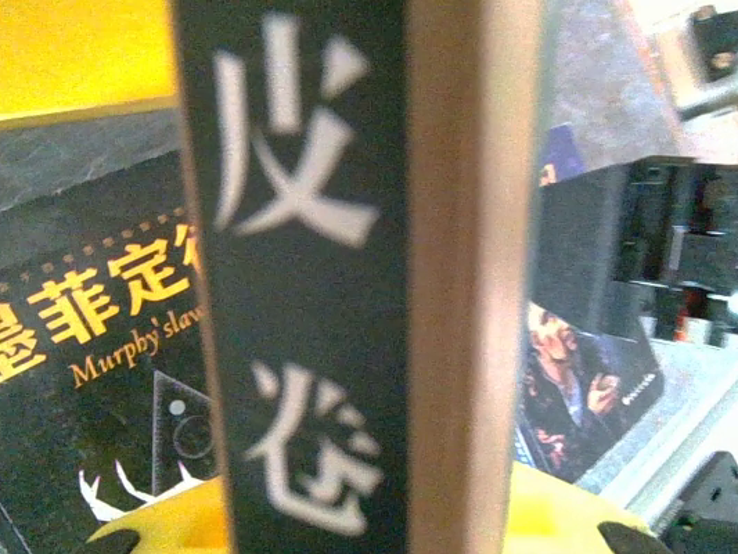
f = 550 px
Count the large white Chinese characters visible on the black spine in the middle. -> There are two large white characters on the spine.
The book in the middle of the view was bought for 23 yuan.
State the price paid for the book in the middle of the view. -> It was bought for 23 yuan.
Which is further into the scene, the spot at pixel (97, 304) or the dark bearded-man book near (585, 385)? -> dark bearded-man book near (585, 385)
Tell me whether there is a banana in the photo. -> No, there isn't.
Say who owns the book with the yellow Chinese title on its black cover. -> The photo can't show who owns that book.
